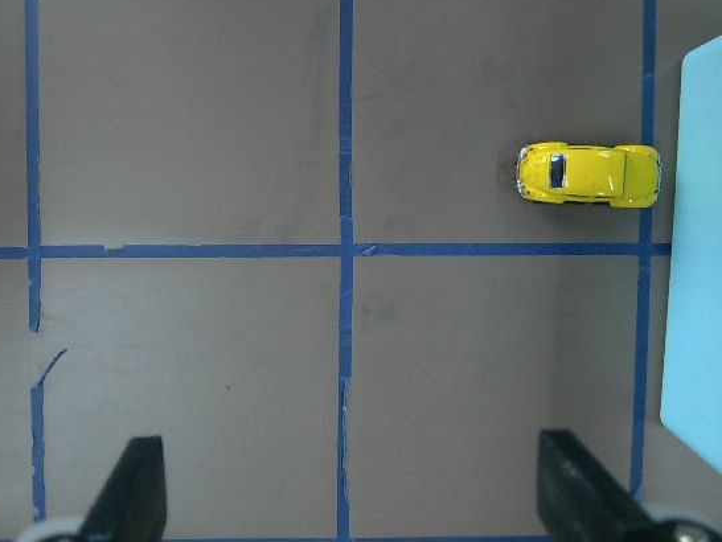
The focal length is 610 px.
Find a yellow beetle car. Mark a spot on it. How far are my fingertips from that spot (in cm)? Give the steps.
Where the fingertips would meet: at (348, 450), depth ≈ 16.0 cm
Yellow beetle car: at (558, 172), depth ≈ 45.1 cm
Ahead = object depth - fingertip depth = 45.1 - 16.0 = 29.1 cm
Right of the fingertips ≈ 17.5 cm
Down from the fingertips ≈ -9.6 cm
Straight-line distance = sqrt(ahead^2 + right^2 + down^2) = sqrt(29.1^2 + 17.5^2 + (-9.6)^2) = 35.3 cm
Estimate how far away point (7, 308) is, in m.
0.483
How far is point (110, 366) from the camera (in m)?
0.487
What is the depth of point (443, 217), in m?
0.484
